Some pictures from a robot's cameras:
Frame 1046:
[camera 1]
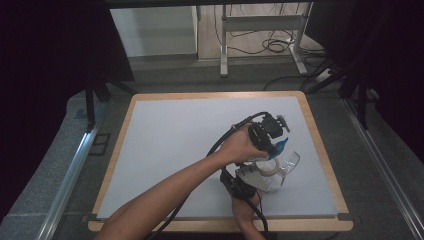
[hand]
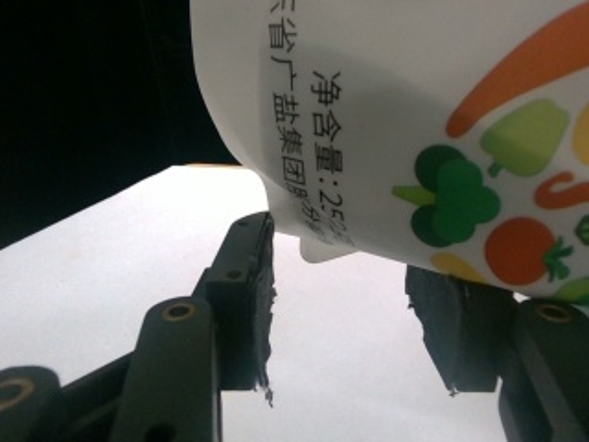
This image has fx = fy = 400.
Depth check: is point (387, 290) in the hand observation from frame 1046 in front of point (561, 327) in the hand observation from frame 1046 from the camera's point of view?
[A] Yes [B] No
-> B
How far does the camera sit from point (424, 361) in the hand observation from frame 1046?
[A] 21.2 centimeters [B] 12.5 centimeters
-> A
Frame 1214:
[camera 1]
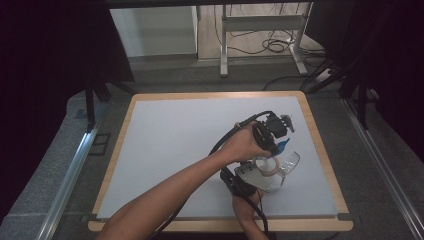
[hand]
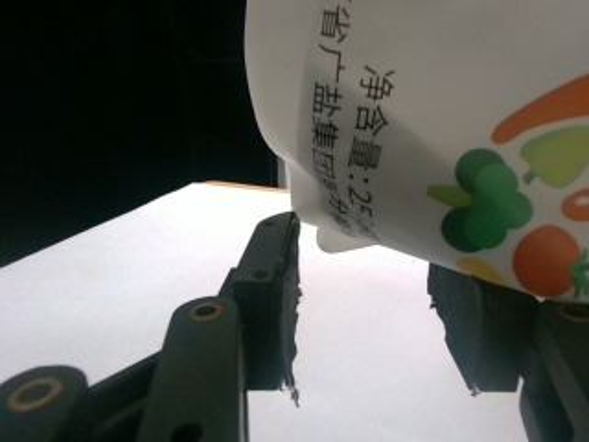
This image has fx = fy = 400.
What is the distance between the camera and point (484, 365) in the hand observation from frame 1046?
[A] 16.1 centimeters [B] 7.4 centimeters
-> B
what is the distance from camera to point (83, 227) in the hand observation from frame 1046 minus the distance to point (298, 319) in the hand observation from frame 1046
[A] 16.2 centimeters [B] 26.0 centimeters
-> A
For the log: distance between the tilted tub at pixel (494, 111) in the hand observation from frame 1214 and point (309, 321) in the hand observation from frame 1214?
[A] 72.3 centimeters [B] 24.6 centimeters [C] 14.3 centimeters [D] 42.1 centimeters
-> B
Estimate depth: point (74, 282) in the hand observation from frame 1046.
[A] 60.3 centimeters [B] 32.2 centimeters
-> B
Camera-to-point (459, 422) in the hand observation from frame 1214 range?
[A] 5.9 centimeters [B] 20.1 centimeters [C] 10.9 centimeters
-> B
